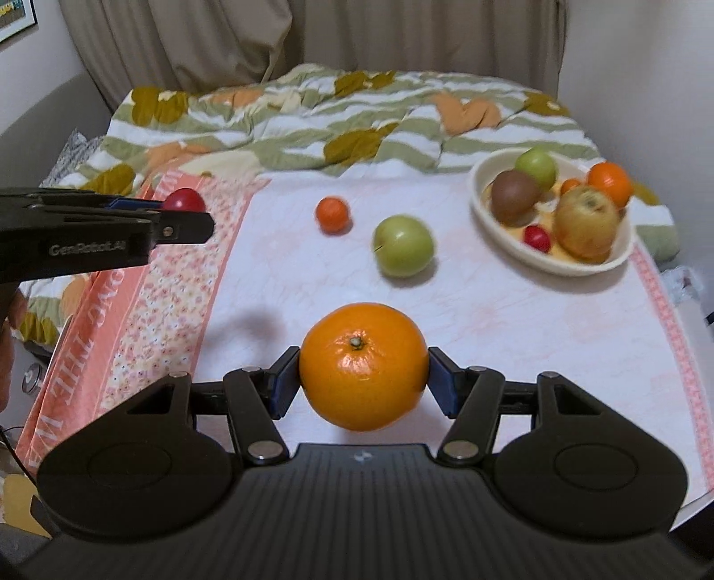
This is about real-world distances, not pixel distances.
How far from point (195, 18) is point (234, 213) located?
1199mm

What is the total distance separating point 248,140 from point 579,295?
92.3cm

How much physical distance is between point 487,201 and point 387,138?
0.449m

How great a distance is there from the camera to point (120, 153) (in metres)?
0.851

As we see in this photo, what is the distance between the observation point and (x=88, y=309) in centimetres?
28.3

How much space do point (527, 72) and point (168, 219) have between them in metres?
1.605

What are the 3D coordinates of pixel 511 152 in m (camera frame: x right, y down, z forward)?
(0.185, -0.151, 0.365)

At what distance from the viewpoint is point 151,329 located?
0.287 metres

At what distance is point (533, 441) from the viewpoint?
5.5cm

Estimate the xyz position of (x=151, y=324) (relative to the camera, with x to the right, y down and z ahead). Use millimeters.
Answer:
(-215, 51, 291)

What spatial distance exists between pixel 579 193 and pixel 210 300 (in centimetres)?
37.8

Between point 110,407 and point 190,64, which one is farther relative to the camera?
point 190,64

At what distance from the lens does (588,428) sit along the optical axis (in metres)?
0.054

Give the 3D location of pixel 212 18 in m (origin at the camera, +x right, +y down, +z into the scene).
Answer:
(-0.594, -1.019, 0.935)

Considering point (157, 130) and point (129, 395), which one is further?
point (157, 130)

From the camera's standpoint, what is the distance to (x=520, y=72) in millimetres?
1189

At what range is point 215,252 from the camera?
345 mm

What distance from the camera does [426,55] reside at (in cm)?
117.9

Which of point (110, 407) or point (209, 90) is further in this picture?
point (209, 90)

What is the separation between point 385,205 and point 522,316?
190 millimetres

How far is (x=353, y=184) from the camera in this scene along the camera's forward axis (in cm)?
40.2

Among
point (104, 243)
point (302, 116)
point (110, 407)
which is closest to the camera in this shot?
point (104, 243)

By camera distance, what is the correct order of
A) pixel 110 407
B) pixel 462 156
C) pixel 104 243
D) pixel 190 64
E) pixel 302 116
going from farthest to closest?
1. pixel 190 64
2. pixel 302 116
3. pixel 462 156
4. pixel 110 407
5. pixel 104 243
